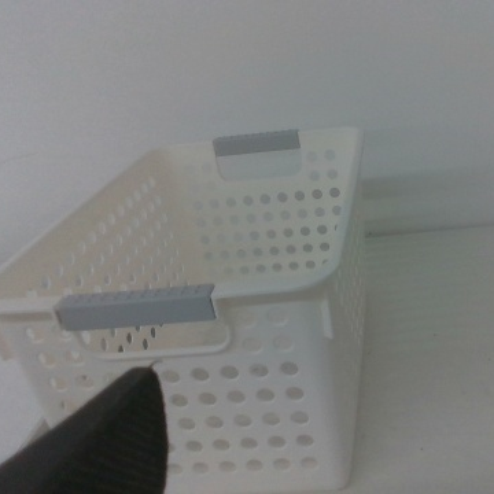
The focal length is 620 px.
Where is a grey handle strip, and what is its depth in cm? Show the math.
Location: (162, 306)
Edge pixels: (133, 291), (136, 325)
Apparent size = √((136 − 133)² + (325 − 291)²) = 34 px
True size ≈ 1.5 cm
Depth = focal length × true size / apparent size = 620 × 1.5 / 34 = 27.4 cm
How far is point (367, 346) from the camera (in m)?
0.467
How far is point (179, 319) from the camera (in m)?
0.269
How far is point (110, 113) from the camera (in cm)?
59.8
